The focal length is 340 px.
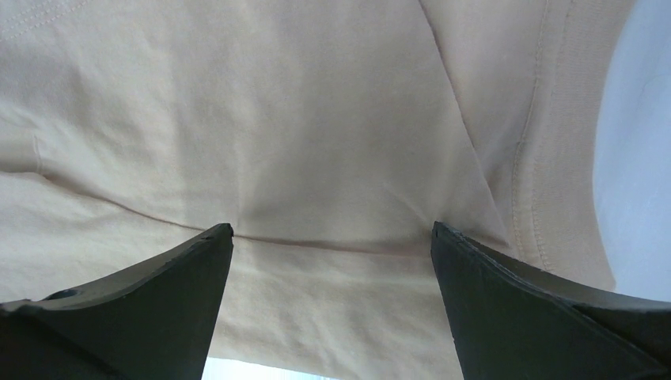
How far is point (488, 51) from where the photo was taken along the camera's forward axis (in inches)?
5.13

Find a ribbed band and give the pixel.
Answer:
(554, 174)

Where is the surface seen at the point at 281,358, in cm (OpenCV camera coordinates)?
(-2.9, 9.1, 18.6)

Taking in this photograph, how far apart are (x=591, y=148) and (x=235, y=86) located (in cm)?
14.9

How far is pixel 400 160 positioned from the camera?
147 millimetres

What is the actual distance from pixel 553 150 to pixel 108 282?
0.523 ft

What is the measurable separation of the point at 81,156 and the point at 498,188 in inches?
7.71

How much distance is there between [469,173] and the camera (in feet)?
0.474

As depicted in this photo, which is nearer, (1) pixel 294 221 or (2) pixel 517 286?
(2) pixel 517 286

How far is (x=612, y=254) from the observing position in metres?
0.146

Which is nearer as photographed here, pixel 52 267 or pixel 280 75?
pixel 280 75

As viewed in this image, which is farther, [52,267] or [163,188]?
[52,267]

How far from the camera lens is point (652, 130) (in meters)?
0.130

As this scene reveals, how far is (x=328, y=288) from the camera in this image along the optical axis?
170 millimetres

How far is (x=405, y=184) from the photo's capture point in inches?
5.89

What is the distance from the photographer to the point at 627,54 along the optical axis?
0.125 metres

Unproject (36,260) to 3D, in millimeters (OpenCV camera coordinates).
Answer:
(-166, 39, 189)

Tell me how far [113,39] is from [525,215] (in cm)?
19.5
